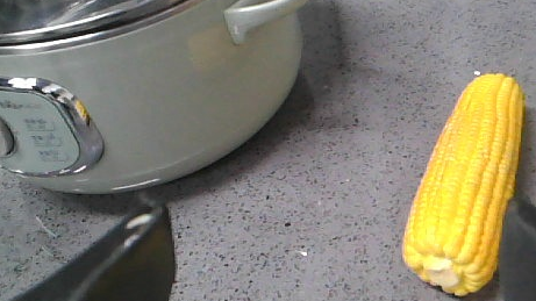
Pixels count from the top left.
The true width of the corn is 0.049 metres.
